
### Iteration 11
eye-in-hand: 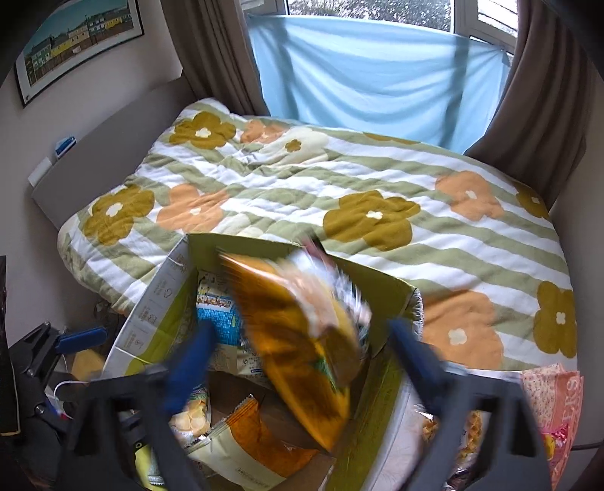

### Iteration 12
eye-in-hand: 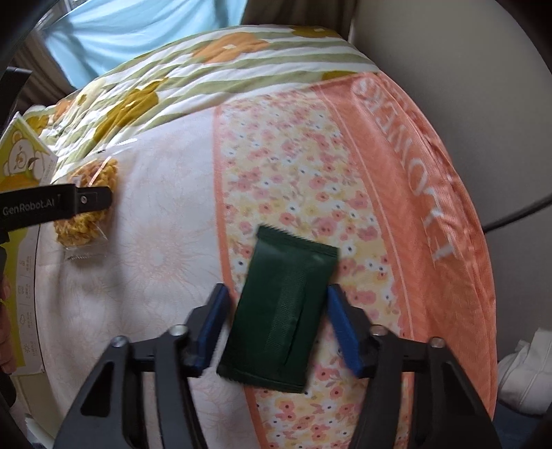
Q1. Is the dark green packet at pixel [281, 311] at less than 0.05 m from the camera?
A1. nope

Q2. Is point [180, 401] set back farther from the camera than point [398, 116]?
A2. nope

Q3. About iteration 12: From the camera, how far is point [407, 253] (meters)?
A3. Point [407, 253] appears at a camera distance of 0.123 m.

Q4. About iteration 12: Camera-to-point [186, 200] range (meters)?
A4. Along the camera's viewing axis, point [186, 200] is 0.140 m out.

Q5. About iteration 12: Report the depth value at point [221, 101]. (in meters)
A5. From the look of it, point [221, 101] is 0.411 m from the camera.

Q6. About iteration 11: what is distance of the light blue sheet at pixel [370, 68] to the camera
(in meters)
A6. The z-distance from the camera to the light blue sheet at pixel [370, 68] is 0.823 m.

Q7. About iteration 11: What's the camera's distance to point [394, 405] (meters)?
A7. The estimated depth of point [394, 405] from the camera is 0.131 m.

